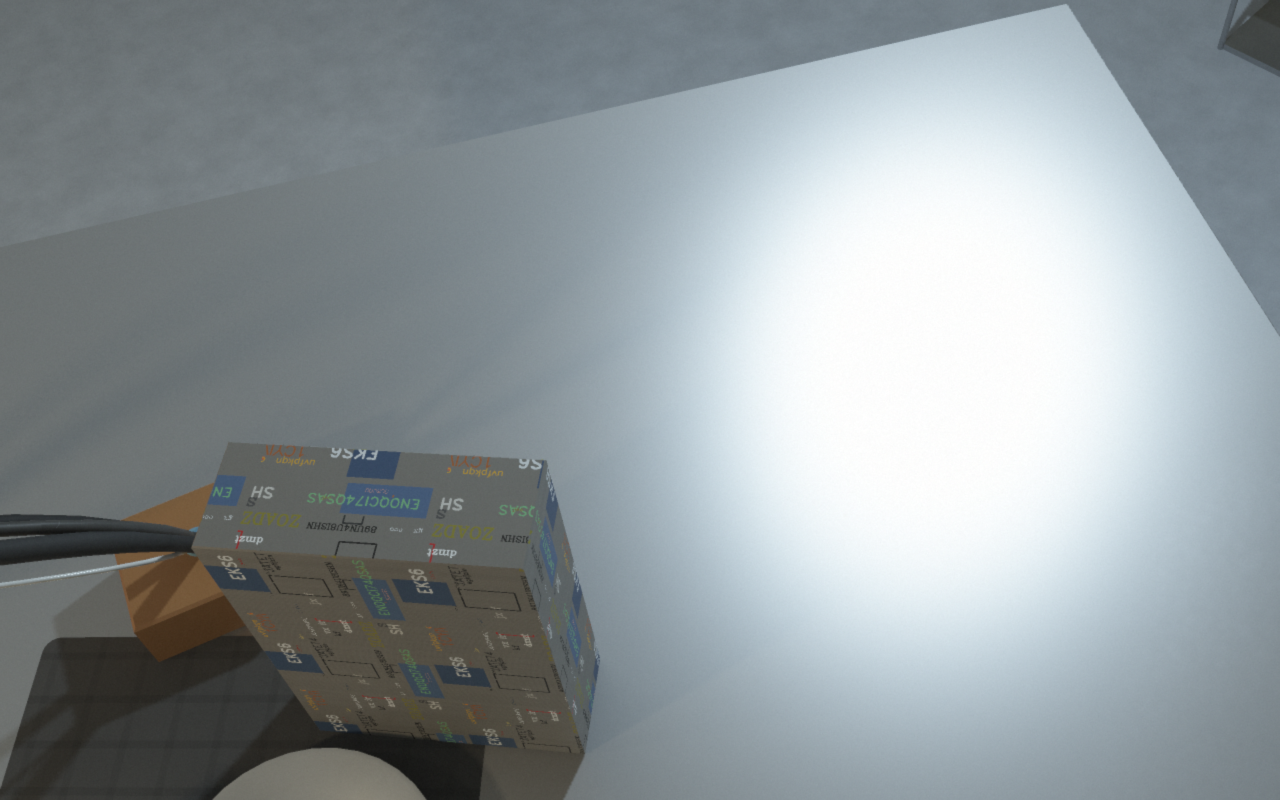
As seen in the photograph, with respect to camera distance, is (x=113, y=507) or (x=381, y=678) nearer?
(x=381, y=678)

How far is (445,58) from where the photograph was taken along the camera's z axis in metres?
2.476

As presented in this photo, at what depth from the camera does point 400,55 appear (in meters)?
2.492

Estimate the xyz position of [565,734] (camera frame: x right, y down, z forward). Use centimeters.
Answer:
(-4.3, 19.3, 81.8)

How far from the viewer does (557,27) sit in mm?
2496

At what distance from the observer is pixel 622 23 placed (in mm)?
2485

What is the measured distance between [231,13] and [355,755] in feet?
6.821

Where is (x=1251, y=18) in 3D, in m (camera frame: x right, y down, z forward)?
(1.002, -0.625, 2.327)

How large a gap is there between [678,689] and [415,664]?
17.6 cm

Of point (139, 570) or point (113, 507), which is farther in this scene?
point (113, 507)

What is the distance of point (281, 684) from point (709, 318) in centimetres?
38.7

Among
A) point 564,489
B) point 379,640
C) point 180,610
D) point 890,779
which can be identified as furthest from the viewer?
point 564,489

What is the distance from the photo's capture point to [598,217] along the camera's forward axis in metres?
1.091

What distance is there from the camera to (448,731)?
0.838 m

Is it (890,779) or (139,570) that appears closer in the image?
(890,779)

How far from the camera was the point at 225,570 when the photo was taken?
699mm

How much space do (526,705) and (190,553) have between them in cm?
25.2

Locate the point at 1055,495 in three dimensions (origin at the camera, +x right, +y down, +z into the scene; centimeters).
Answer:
(26.7, 6.1, 91.2)

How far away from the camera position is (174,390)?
3.384 feet

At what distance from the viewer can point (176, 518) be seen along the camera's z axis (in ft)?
2.989

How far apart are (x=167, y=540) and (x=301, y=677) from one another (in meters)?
0.113

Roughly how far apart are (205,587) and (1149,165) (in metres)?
0.740

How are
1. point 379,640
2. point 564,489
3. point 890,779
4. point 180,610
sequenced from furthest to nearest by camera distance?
point 564,489 > point 180,610 > point 890,779 > point 379,640
